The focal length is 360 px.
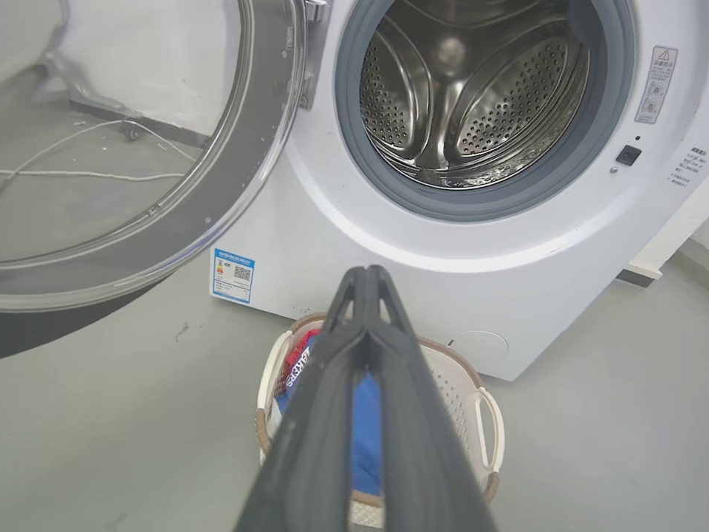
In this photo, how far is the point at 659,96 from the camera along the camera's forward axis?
0.381m

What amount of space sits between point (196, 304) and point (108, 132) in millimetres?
478

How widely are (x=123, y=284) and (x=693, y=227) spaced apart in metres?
1.476

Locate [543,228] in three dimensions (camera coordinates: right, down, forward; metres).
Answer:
(0.272, -0.054, 0.505)

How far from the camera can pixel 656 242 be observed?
110.0 centimetres

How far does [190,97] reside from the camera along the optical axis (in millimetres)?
289

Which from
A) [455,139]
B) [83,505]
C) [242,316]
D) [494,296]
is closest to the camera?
[83,505]

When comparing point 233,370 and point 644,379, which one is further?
point 644,379

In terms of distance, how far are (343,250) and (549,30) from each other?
59.5cm

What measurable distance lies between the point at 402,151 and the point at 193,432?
2.225 ft

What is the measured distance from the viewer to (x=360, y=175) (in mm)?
502

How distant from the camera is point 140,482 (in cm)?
46.4

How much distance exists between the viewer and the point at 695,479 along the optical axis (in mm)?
657

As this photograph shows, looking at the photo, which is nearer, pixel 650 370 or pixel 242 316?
pixel 242 316

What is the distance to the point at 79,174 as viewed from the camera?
0.857ft

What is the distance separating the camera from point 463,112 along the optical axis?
77.1cm

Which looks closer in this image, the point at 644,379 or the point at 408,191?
the point at 408,191

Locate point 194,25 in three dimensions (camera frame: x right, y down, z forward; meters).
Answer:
(-0.116, -0.174, 0.256)

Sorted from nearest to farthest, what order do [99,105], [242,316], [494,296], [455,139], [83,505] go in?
[99,105] → [83,505] → [494,296] → [242,316] → [455,139]

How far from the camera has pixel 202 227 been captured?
324mm

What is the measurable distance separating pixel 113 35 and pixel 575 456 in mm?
859

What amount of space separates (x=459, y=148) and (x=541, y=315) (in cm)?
44.2

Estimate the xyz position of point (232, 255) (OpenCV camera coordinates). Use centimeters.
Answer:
(-20.1, -1.8, 60.3)
